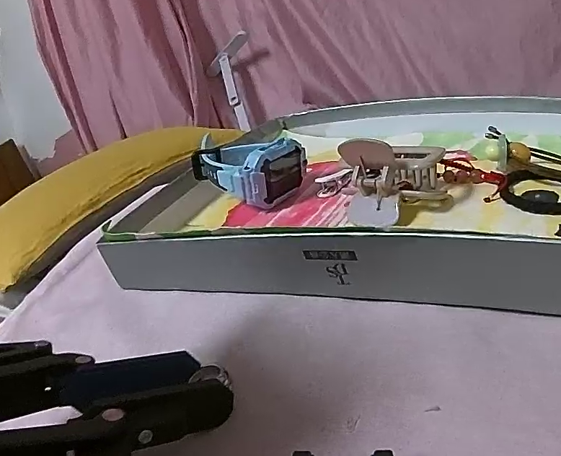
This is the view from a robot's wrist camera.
Distance from camera: which is greater, the surface at column 318, row 169 or the surface at column 158, row 421? Answer: surface at column 318, row 169
closest to cam between the surface at column 365, row 82 and the surface at column 29, row 198? Answer: surface at column 29, row 198
how far away is the surface at column 333, row 125 from the camera in this shot
(Unit: centimetres) Number only. Answer: 42.2
Is the surface at column 515, row 121 further away from the camera than the surface at column 41, row 172? Reply YES or NO. Answer: NO
Could you work out the distance between the surface at column 158, row 421 and the surface at column 333, row 125? (Unit: centimetres) Number only. Answer: 34.5
